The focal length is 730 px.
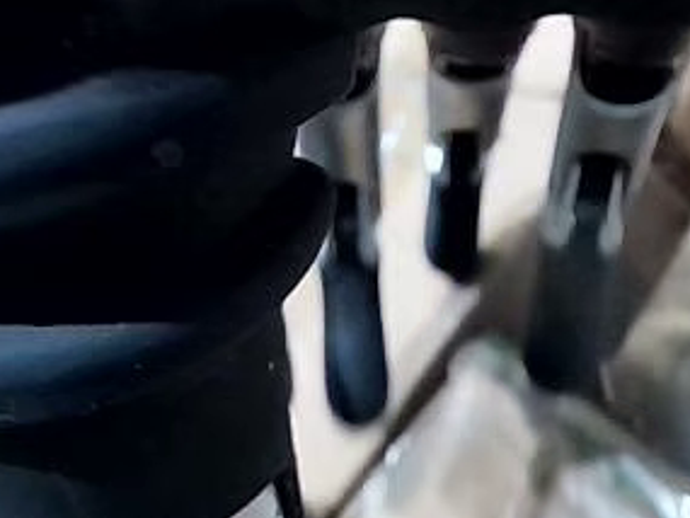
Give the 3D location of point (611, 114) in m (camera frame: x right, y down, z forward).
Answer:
(0.044, -0.024, 0.123)

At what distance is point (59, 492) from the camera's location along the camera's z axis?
0.072 metres

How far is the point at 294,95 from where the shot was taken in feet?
0.203

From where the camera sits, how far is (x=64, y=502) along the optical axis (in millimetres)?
73

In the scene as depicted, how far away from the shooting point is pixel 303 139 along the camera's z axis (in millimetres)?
136

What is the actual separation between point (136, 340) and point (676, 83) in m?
0.097

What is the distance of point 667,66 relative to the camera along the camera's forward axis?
4.41 inches

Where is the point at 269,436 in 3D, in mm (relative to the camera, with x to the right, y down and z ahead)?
(-8, 20, 82)

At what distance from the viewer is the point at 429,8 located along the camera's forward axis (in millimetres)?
87

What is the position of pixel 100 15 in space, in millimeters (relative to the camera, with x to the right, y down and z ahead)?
(-16, -16, 50)

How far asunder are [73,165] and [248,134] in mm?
13

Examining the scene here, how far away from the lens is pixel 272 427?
0.270 feet

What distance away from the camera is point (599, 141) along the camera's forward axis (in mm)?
128

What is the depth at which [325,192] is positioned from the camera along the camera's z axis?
2.90 inches
